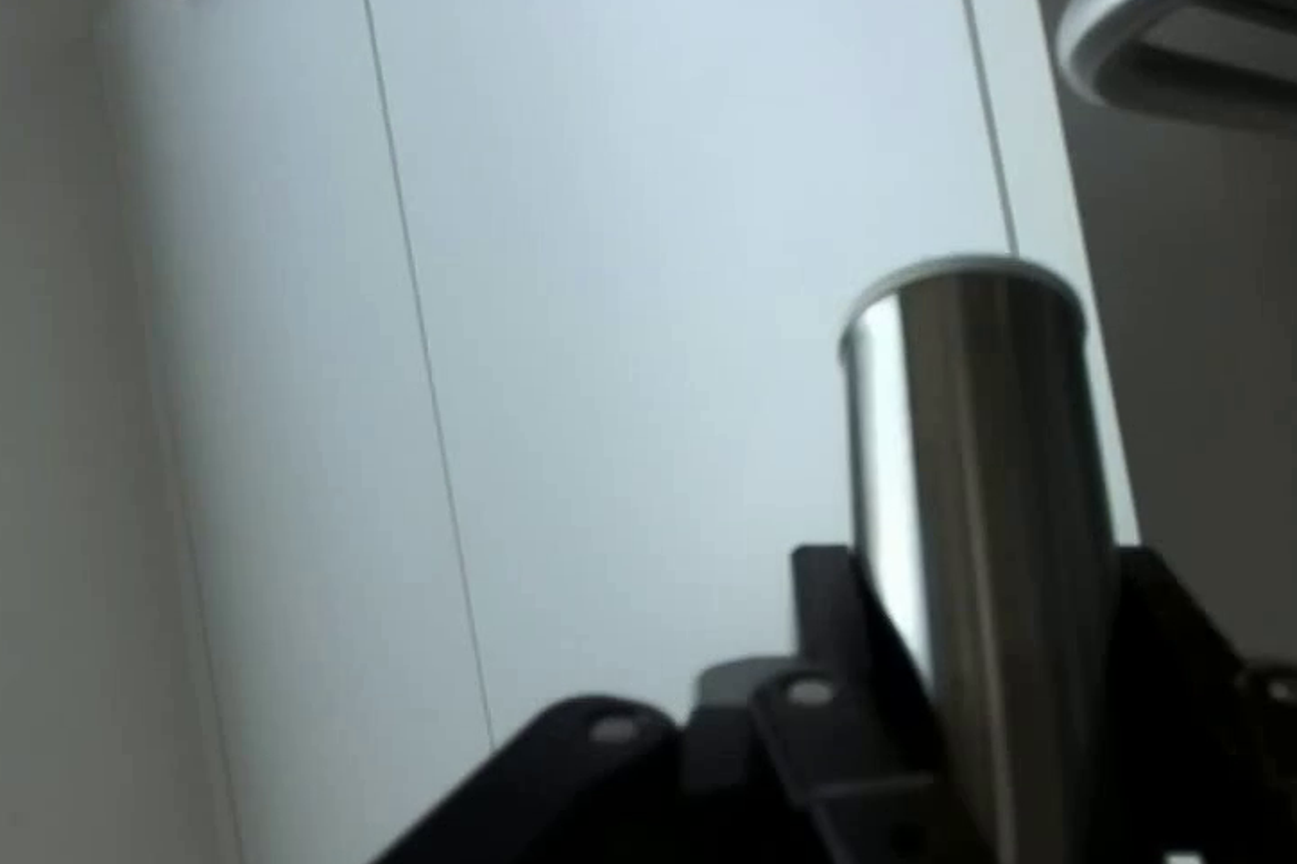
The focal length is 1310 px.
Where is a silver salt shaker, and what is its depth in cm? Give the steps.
Pixel: (977, 431)
Edge pixels: (875, 601), (1116, 565)
Apparent size = √((1116 − 875)² + (601 − 565)²) = 244 px
Physical size ≈ 2.8 cm
Distance from the camera = focal length × physical size / apparent size = 1310 × 2.8 / 244 = 15.0 cm
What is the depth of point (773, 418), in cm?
41.2
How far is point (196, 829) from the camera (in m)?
0.797
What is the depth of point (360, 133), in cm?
59.3
